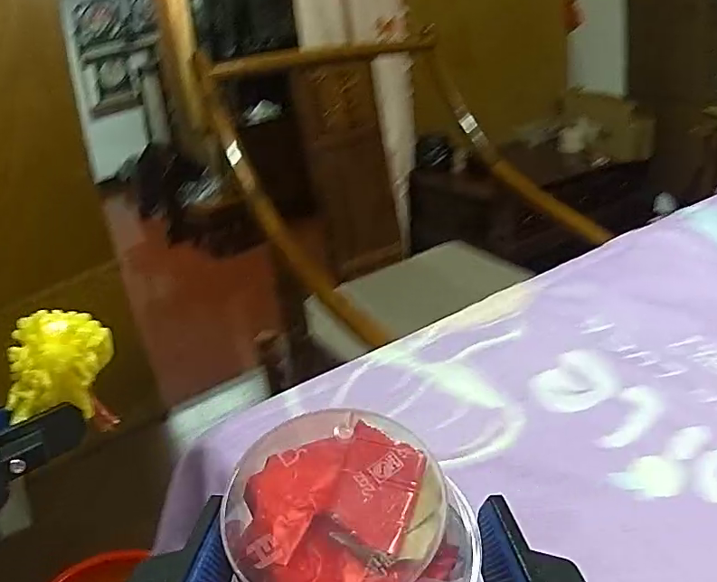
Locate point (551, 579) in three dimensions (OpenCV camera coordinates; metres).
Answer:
(0.032, 0.047, 0.079)

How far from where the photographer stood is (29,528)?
1.192 m

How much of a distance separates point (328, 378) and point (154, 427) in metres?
1.443

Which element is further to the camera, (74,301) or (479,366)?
(74,301)

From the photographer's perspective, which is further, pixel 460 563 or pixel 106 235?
pixel 106 235

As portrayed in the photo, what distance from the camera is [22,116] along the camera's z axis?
1235 mm

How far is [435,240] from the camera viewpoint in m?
2.021

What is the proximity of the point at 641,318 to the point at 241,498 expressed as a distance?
16.69 inches

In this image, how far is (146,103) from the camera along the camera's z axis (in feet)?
12.457

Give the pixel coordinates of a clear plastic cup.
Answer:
[353, 549]

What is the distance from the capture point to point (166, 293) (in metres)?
2.724

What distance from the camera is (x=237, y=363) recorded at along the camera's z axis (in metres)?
2.070

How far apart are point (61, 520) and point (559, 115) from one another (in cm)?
257.3

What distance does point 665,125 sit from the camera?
216.0cm

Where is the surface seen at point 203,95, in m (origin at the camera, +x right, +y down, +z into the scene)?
(-0.257, -0.336, 0.877)

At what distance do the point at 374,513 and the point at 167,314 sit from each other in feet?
8.472

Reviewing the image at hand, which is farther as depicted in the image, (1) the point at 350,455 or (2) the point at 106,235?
(2) the point at 106,235

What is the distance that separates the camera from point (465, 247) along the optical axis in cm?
121.5
